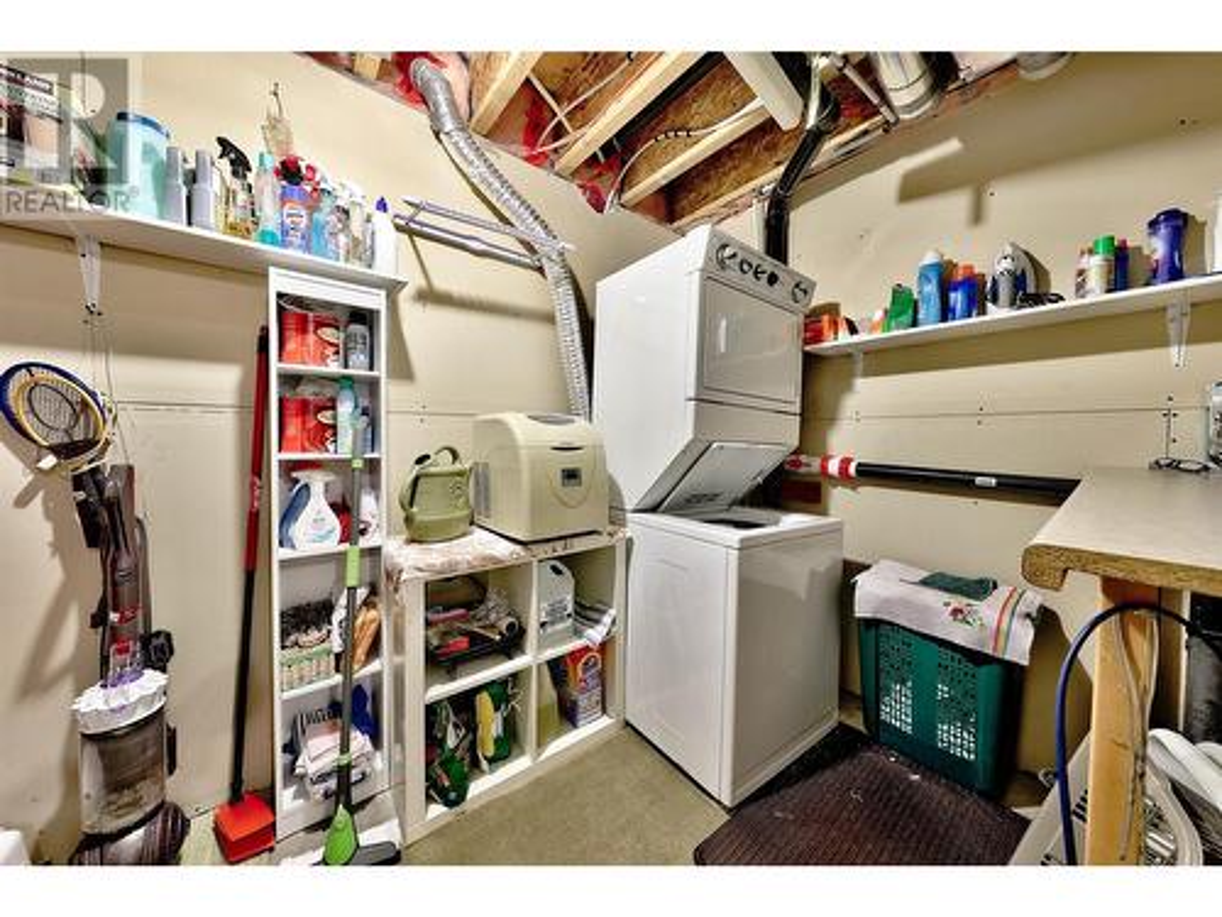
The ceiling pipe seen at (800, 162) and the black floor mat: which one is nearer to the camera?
the black floor mat

